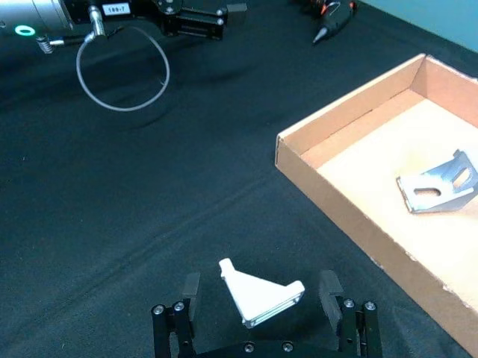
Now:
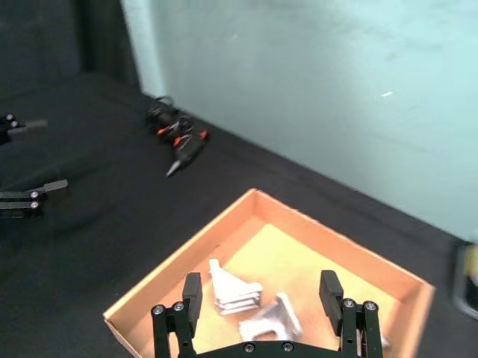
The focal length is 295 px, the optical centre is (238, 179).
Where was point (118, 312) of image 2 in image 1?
[289, 136]
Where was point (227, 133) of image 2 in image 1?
[375, 10]
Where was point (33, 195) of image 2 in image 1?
[218, 12]
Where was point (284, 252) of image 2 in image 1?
[446, 127]
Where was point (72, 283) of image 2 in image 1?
[230, 120]
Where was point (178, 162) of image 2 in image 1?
[325, 29]
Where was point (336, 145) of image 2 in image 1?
out of view
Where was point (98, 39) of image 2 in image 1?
out of view
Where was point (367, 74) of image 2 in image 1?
out of view
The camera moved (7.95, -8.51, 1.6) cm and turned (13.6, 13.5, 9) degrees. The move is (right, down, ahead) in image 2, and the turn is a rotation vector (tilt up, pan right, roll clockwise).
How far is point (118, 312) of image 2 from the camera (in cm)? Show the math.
Match in image 1: (289, 136)
Lens distortion: small
With the camera's turn undone = (289, 136) rotated by (-13.6, -13.5, -9) degrees = (217, 205)
Parallax in y = 205 - 312 = -107 px
Pixels from centre = 205 - 179 = 26 px
Depth = (focal length × move down - pixels from centre × move ahead) / parallax = (295 × (-8.51) - 26 × 1.6) / (-107) = (-2510.45 - 41.6) / (-107) = -2552.05 / (-107) = 23.9 cm
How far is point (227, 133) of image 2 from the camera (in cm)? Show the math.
Match in image 1: (375, 10)
Lens distortion: small
With the camera's turn undone = (375, 10) rotated by (-13.6, -13.5, -9) degrees = (271, 90)
Parallax in x = 271 - 227 = 44 px
Pixels from centre = 271 - 238 = 33 px
Depth = (focal length × move right - pixels from centre × move ahead) / parallax = (295 × 7.95 - 33 × 1.6) / 44 = (2345.25 - 52.8) / 44 = 2292.45 / 44 = 52.1 cm
